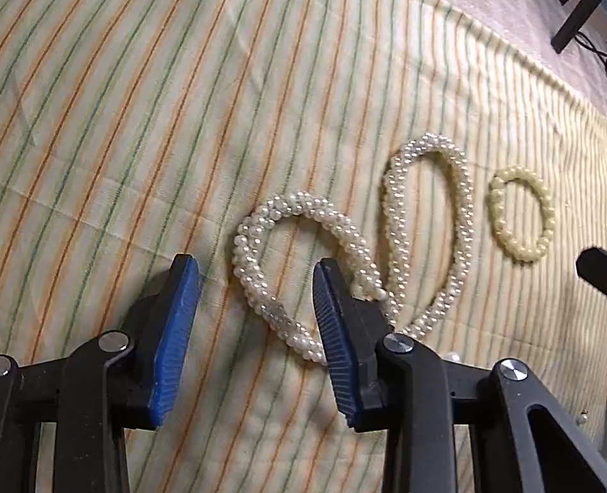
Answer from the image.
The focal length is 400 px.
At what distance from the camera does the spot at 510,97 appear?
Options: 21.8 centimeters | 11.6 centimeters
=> 21.8 centimeters
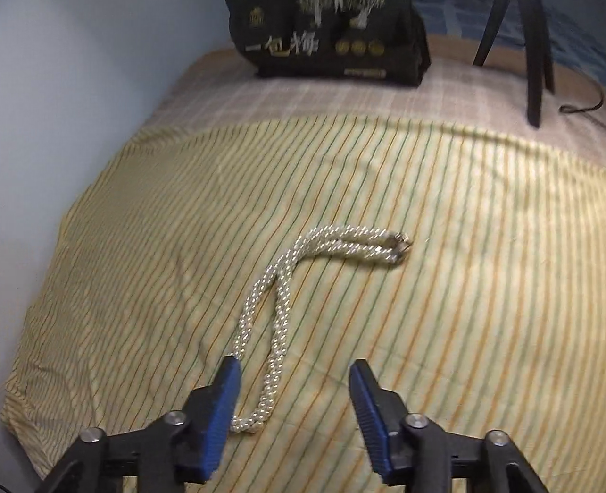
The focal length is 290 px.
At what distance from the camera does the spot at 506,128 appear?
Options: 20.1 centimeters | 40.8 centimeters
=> 20.1 centimeters
